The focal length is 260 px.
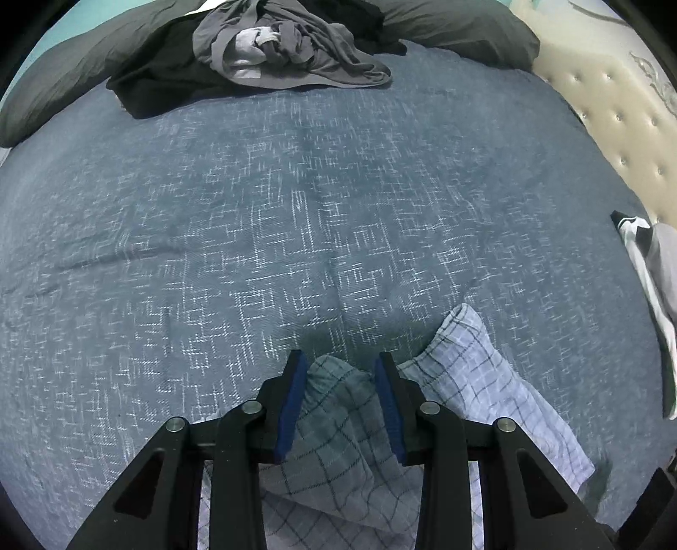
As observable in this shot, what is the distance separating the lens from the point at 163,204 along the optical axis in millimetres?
165

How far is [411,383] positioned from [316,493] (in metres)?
0.08

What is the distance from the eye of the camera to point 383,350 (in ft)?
0.48

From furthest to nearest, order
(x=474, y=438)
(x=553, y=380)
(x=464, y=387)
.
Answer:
1. (x=553, y=380)
2. (x=464, y=387)
3. (x=474, y=438)

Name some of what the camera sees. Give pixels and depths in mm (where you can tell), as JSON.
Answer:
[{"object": "tufted cream headboard", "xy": [613, 110]}, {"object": "checked cloth", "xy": [486, 380], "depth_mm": 136}]

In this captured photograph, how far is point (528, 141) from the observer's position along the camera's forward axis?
11.55 inches

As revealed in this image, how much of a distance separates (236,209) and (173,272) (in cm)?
6.3

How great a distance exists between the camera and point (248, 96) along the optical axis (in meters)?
0.23

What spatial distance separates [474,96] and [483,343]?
1.448 feet

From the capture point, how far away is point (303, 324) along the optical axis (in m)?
0.15

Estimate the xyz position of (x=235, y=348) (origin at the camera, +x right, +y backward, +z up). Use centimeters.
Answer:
(-6.0, -13.7, -3.4)

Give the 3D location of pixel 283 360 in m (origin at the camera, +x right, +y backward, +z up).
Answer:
(-0.031, -0.138, -0.040)

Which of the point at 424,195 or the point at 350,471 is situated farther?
the point at 424,195

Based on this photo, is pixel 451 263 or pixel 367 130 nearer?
pixel 451 263

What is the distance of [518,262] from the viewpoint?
190mm

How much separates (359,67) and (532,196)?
0.917 feet

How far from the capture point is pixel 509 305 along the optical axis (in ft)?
0.57

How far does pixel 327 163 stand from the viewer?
200mm
